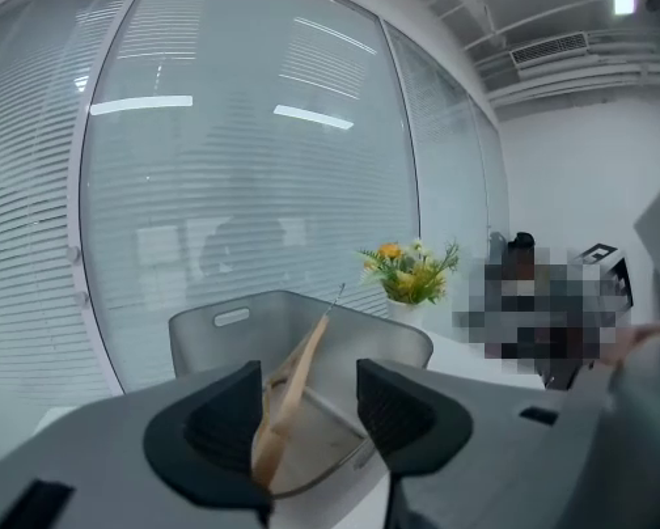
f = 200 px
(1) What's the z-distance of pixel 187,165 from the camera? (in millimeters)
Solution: 354 millimeters.
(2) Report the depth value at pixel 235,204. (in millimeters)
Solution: 426 millimeters.
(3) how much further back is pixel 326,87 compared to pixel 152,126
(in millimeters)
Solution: 240 millimeters.
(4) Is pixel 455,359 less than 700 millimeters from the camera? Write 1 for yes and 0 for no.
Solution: 1
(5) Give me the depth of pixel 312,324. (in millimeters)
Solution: 383 millimeters.
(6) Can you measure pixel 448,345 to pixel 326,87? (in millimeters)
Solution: 937 millimeters.
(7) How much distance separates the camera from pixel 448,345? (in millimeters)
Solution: 576 millimeters.
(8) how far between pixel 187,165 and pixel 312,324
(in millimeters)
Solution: 446 millimeters.
